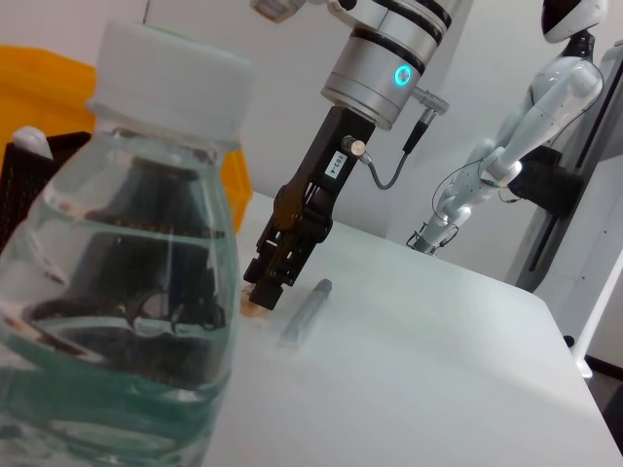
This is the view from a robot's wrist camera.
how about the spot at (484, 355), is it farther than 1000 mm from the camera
no
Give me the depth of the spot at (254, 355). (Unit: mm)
roughly 379 mm
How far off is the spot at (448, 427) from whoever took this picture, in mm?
roughly 370 mm
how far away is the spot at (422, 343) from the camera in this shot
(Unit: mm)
roughly 480 mm
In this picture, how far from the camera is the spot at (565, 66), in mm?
roughly 1794 mm
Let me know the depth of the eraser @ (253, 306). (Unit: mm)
roughly 441 mm
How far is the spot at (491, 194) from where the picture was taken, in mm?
roughly 1853 mm
